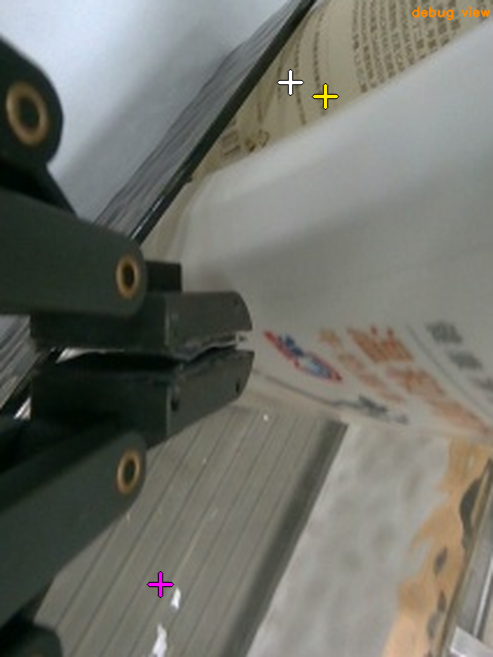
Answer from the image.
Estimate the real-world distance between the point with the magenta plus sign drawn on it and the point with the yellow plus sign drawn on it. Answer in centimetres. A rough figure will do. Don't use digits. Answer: Seventeen centimetres.
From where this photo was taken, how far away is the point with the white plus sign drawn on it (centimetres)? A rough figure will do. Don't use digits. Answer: Fourteen centimetres.
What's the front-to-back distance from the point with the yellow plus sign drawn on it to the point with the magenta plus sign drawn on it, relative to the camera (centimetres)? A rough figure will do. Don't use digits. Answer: Six centimetres.
